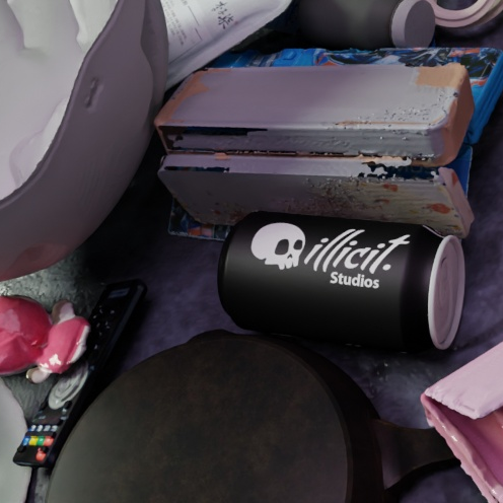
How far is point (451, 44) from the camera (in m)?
0.716
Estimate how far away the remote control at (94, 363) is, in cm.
64.3
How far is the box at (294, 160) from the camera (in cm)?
63.2
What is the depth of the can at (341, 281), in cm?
60.0
